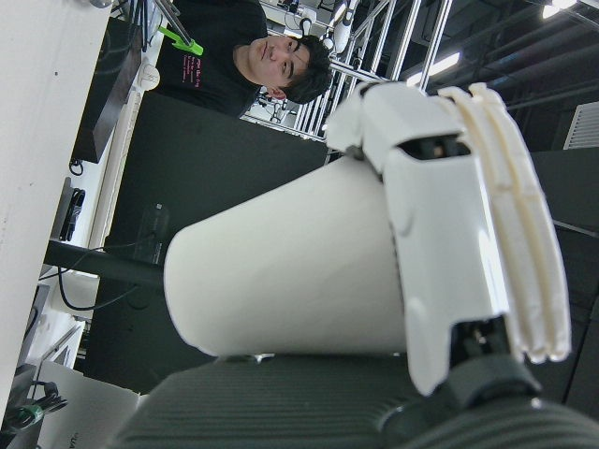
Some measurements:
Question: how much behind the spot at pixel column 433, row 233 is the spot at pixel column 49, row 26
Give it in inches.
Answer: 11.9

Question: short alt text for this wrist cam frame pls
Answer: Robot hand gripping a white cup

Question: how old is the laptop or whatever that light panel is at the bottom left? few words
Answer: Can't tell from a photo

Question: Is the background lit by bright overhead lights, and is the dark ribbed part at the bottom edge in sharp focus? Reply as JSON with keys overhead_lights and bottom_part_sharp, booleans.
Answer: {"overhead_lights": true, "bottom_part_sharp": false}

